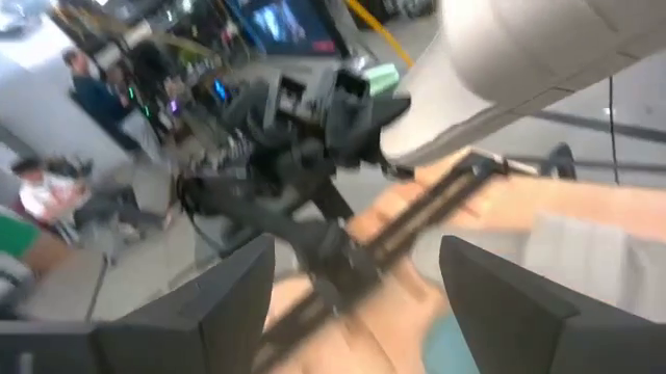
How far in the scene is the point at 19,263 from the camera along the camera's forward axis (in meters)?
4.47

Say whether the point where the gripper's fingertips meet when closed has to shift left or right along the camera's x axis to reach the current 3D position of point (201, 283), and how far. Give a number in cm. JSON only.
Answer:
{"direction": "left", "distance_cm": 3.8}

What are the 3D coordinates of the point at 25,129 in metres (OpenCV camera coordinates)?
(-4.117, -0.807, 4.518)

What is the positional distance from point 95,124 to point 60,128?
0.42m

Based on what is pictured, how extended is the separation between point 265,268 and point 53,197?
4.96 meters

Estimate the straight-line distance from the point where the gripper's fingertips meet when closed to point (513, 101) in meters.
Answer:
0.14

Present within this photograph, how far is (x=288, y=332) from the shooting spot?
0.64m

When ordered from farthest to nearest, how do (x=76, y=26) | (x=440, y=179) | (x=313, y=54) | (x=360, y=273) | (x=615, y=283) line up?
1. (x=76, y=26)
2. (x=313, y=54)
3. (x=440, y=179)
4. (x=360, y=273)
5. (x=615, y=283)

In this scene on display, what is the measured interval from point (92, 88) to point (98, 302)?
2852 millimetres

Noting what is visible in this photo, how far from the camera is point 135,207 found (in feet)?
13.52

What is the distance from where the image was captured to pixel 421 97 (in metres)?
0.25

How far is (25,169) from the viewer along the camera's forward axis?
4345 millimetres

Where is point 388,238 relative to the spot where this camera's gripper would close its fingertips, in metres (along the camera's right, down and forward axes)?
(0.108, 0.082, 0.578)

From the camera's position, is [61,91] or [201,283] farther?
[61,91]

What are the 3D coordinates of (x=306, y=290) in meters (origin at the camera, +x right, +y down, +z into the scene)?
(-0.050, 0.214, 0.712)

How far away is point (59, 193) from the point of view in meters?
3.92

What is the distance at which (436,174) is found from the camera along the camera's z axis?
0.76m

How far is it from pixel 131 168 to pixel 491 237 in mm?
5674

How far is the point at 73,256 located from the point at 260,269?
574.8 cm

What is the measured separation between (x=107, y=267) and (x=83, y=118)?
2.37 metres

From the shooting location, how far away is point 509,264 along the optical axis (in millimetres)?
84

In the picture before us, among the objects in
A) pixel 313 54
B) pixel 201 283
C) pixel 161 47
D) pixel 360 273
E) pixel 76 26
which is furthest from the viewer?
pixel 76 26

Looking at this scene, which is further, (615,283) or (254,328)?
(615,283)

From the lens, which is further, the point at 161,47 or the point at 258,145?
the point at 161,47

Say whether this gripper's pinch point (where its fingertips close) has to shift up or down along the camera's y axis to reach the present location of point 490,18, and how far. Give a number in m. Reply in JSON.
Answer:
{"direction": "up", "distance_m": 0.099}

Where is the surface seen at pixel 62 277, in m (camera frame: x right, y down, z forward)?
(-3.344, 1.116, 4.182)

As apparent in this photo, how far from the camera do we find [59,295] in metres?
3.82
